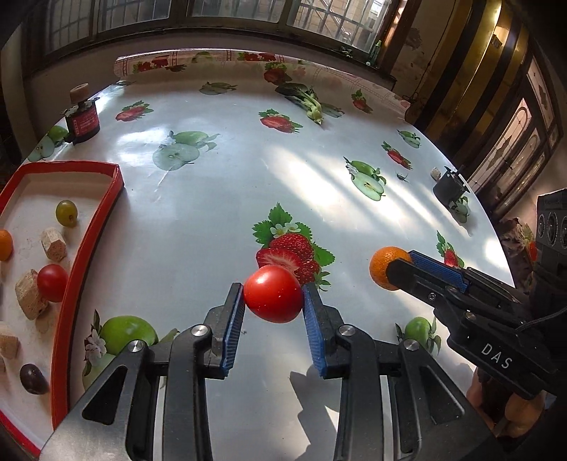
If only the right half of the picture were kept, would the part of the red tray at (x=87, y=245) be cropped out?
A. no
B. yes
B
Moving a pointer rightward across the image, is the green fruit at (x=119, y=330) reached after the red tomato at (x=272, y=290)?
A. yes
B. no
B
If the green fruit at (x=119, y=330) and the red tomato at (x=272, y=290) swapped places, which one would move leftward in the picture, the red tomato at (x=272, y=290) or the green fruit at (x=119, y=330)?
A. the green fruit
B. the red tomato
B
